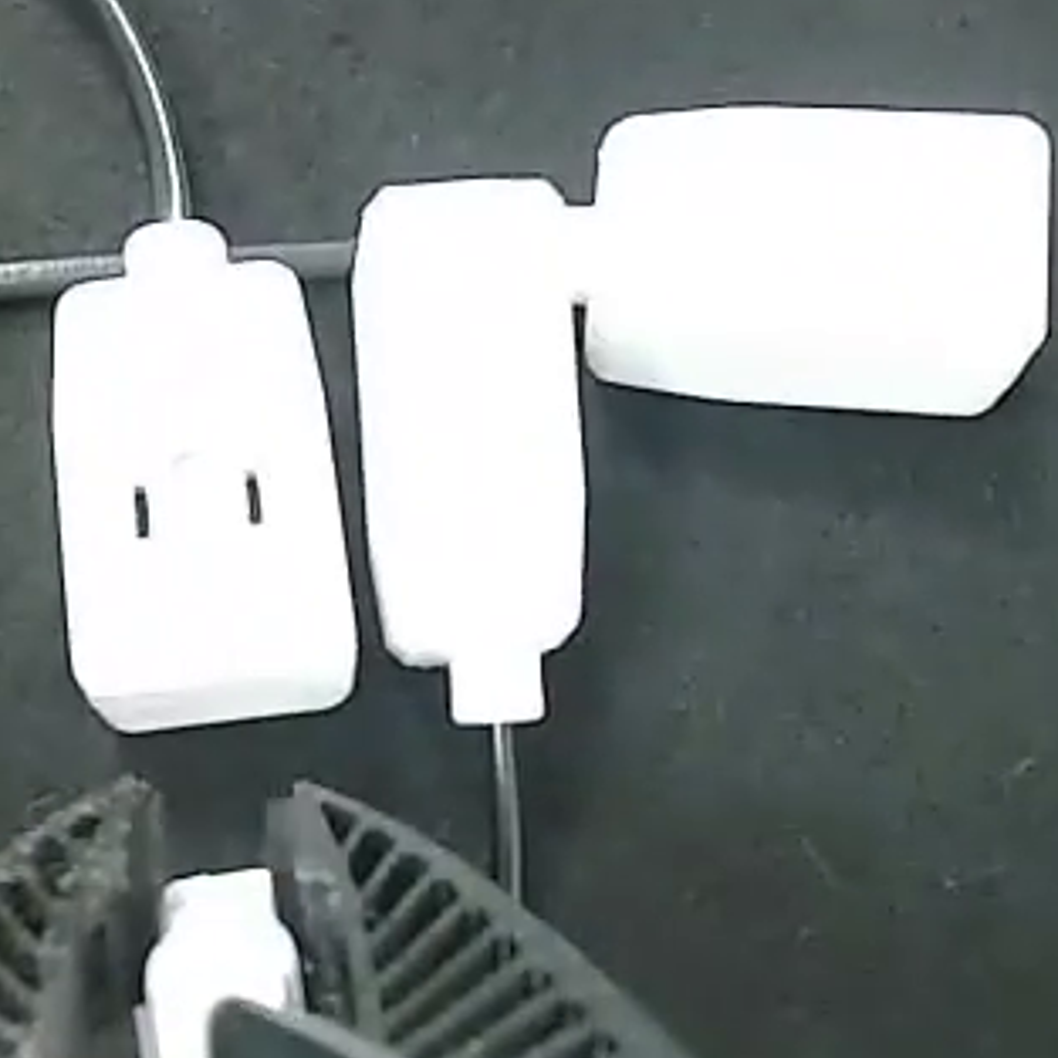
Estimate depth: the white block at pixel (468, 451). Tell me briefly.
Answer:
Estimated at 6.1 inches.
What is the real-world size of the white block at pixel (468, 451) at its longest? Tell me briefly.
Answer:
Maybe 2.2 inches.
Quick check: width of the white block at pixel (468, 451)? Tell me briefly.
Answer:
About 0.9 inches across.
